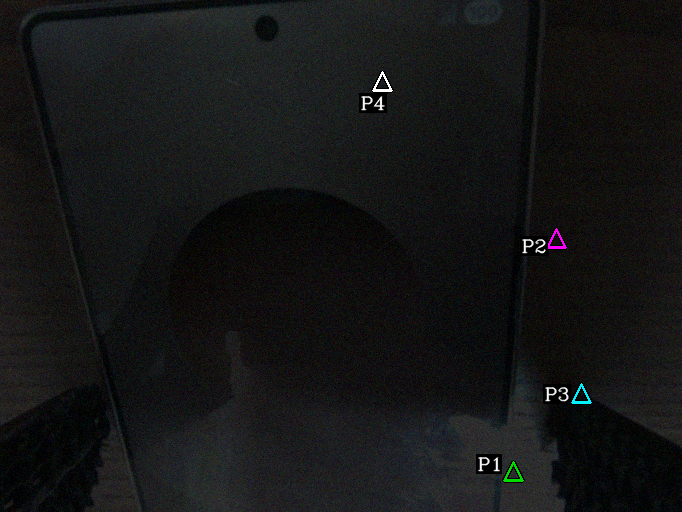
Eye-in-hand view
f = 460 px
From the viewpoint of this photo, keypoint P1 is 10.3cm away.
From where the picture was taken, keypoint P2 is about 8.5cm away.
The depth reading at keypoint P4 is 7.0cm.
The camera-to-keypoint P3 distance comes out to 9.5cm.
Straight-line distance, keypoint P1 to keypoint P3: 2.4cm.
